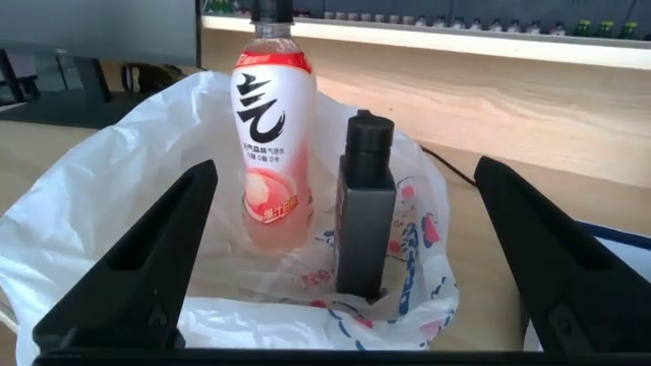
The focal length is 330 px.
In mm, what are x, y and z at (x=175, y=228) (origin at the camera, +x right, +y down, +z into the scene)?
(-39, 11, 86)

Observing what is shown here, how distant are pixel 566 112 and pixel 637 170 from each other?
124 millimetres

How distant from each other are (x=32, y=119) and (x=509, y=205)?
0.757m

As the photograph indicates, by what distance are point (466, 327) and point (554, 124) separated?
376 millimetres

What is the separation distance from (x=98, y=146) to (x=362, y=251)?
18.5 cm

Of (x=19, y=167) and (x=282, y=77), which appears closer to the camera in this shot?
(x=282, y=77)

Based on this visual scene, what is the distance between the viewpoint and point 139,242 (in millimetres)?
81

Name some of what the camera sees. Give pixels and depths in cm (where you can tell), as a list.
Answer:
- bag (112,234)
- pump bottle (363,212): 23.5 cm
- pink bottle (272,142): 26.0 cm

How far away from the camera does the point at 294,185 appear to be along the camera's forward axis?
28.5 centimetres

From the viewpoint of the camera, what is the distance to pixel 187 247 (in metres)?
0.093

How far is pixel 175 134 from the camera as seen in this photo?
0.220 m

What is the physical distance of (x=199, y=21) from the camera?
0.527m

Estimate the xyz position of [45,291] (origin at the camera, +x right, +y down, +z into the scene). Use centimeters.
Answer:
(-13.0, 4.9, 15.3)

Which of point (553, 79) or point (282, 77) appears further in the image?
point (553, 79)

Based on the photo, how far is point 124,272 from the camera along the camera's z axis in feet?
0.236

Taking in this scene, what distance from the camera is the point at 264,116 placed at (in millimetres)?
249

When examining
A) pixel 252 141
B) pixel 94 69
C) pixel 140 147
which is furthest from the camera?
pixel 94 69

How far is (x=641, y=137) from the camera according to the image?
43.4cm
